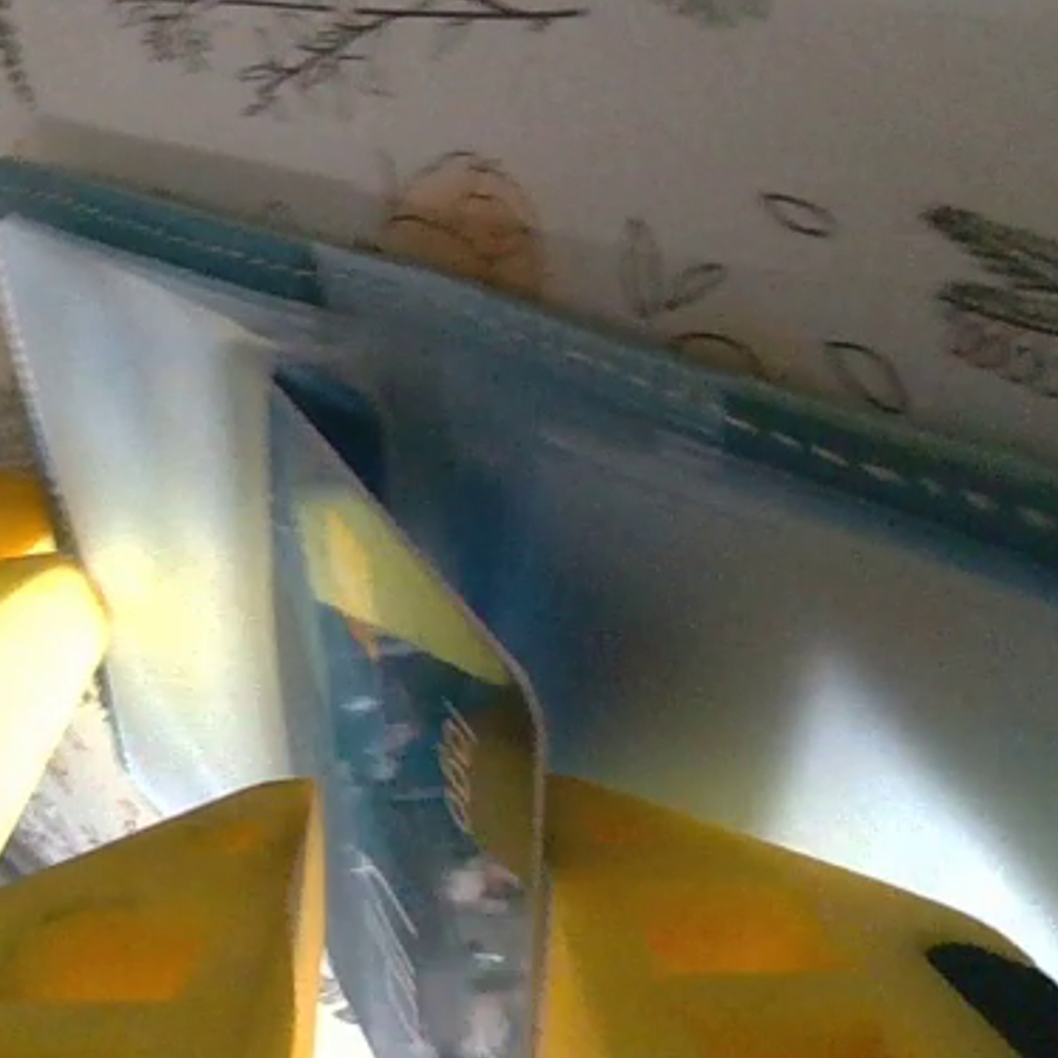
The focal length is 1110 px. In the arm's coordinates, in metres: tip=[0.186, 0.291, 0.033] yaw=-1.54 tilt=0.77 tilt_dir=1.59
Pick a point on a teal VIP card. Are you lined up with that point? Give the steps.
Teal VIP card: pixel (420, 725)
Going straight down, the gripper lands at: (432, 822)
Error right in the image ≈ -0.002 m
Error up in the image ≈ 0.008 m
Image right, in the arm's axes = (cos(yaw), sin(yaw)) = (cos(-1.54), sin(-1.54)) = (0.031, -1.000)
Image up, in the arm's axes = (-sin(yaw), cos(yaw)) = (1.000, 0.031)
Move = error right * image right + error up * image up = -0.002 * (0.031, -1.000) + 0.008 * (1.000, 0.031) = (0.008, 0.002) m
New position = tip + move = (0.186, 0.291) + (0.008, 0.002) = (0.194, 0.293) m
Length of the move = sqrt(0.008^2 + 0.002^2) = 0.008 m
Lined up (within 0.02 m)? 0.008 < 0.02, so yes
